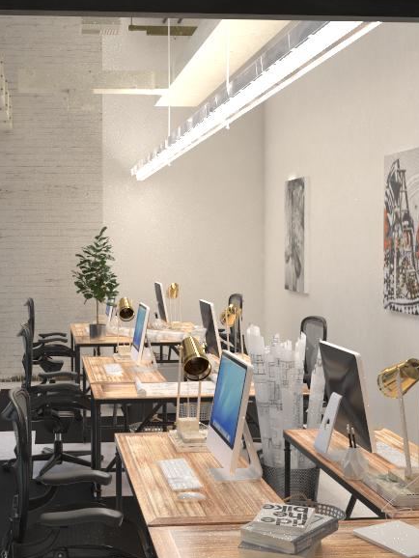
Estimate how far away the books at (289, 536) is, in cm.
260.3
